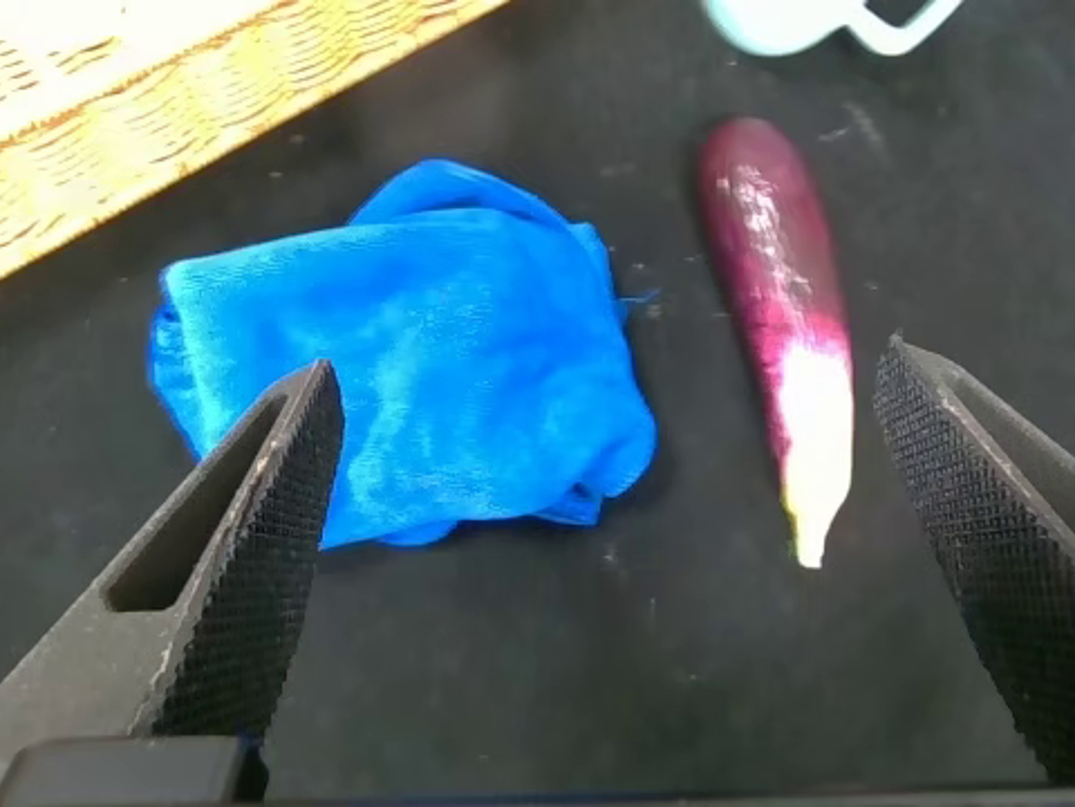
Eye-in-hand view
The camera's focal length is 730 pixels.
Tell me the width of the eggplant at (778, 267) in the real world.
A. 35 millimeters
B. 18 millimeters

A

What's the end-to-end length of the eggplant at (778, 267)?
A. 151 millimeters
B. 31 millimeters
C. 53 millimeters
D. 89 millimeters

A

Give me the direct distance from the blue cloth at (408, 384) to the eggplant at (778, 267).
A. 140 millimeters
B. 478 millimeters
C. 76 millimeters
D. 258 millimeters

A

